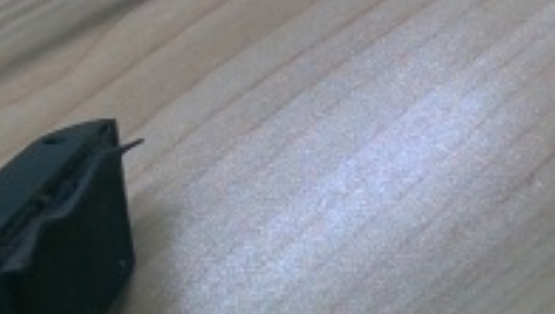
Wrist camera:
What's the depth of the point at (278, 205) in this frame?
4.0 in.
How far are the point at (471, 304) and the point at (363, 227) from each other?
0.8 in.
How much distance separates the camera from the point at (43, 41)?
4.8 in.
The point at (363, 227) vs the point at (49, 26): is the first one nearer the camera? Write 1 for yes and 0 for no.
1
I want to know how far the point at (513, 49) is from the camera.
4.5 in.
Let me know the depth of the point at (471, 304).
3.7 in.
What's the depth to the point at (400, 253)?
3.8 in.
